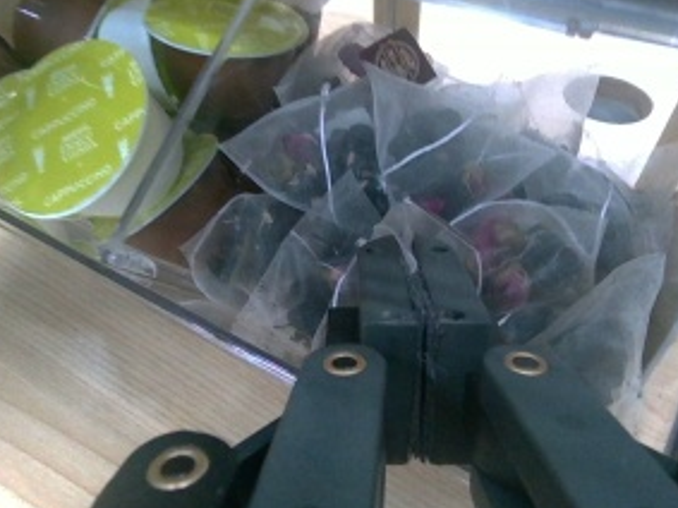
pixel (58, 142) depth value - 14 cm
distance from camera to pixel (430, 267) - 10 cm
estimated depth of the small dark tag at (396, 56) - 17 cm
